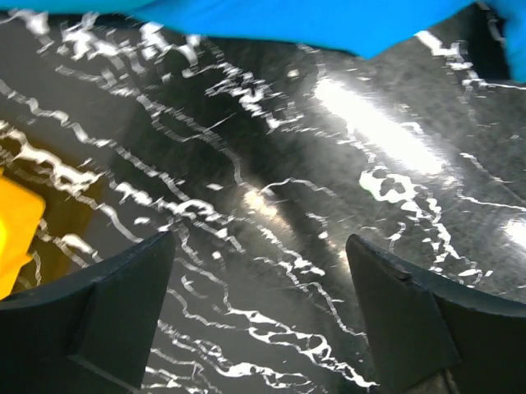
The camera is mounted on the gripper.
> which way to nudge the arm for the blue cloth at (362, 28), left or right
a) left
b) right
b
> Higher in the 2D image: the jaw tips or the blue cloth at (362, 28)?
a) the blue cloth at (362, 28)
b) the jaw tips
a
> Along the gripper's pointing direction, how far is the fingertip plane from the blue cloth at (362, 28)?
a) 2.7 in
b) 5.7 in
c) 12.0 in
b
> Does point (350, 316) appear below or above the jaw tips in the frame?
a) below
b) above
a
